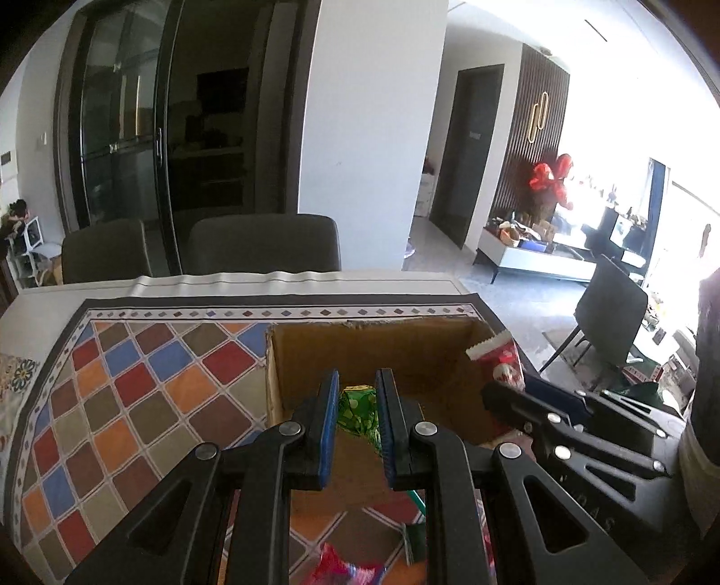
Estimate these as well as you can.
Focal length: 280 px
- Would the point at (412, 209) be more than 0.96 m from the camera in this shot? Format: JSON
- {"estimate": true}
- If I drew a straight line from the point at (412, 209) to the point at (355, 307), how long would it be (m)? Format: JSON
- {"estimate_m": 1.020}
- Work out how far the point at (355, 307) is from the camera's viewpoint. (in m) Format: JSON
- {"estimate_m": 0.536}
- Distance, the point at (189, 260) to the point at (496, 498) (m)? Format: JSON
- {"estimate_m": 0.687}
- How far are the point at (518, 421) and the point at (438, 375) from each other (m)? Format: JSON
- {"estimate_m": 0.243}
